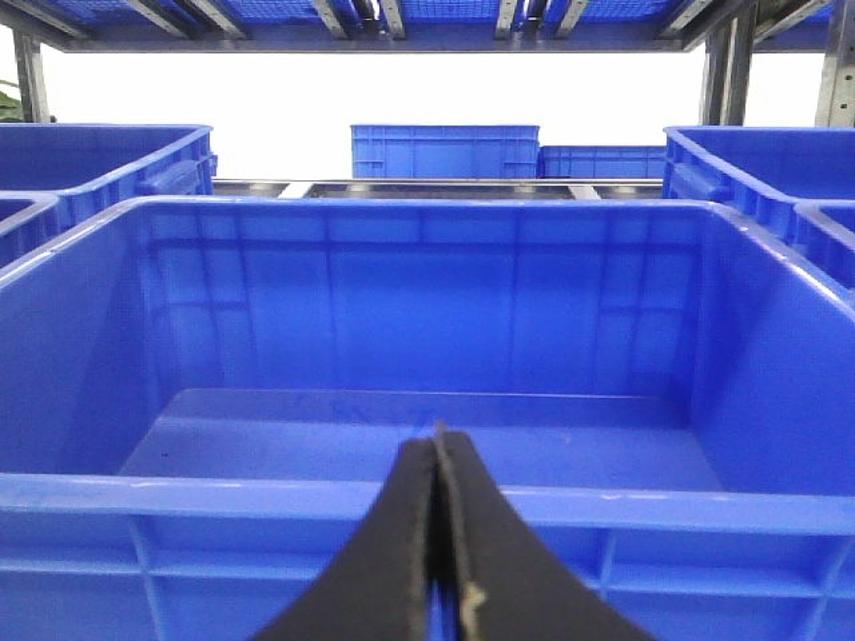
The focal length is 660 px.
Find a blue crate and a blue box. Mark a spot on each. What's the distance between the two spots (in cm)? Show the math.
Blue crate: pixel (388, 150), depth: about 151.2 cm
Blue box: pixel (577, 160), depth: about 184.1 cm
Offset in the image plane: about 51.4 cm
Depth offset = 184.1 - 151.2 = 32.9 cm
Straight-line distance = sqrt(offset in the image plane^2 + depth offset^2) = sqrt(51.4^2 + 32.9^2) = 61.0 cm
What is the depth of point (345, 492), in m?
0.193
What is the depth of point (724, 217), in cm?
44.6
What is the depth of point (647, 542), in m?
0.192
